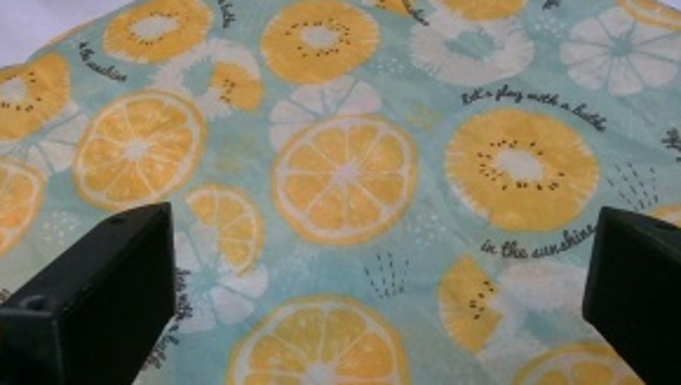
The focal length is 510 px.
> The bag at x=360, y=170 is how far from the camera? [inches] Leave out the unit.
7.1
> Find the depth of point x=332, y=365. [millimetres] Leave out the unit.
149
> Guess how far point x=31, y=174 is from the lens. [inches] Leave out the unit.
7.4
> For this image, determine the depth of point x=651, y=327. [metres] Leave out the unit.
0.083
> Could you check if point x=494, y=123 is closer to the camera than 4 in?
no
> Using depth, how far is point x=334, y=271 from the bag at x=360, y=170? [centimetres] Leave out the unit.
3.7
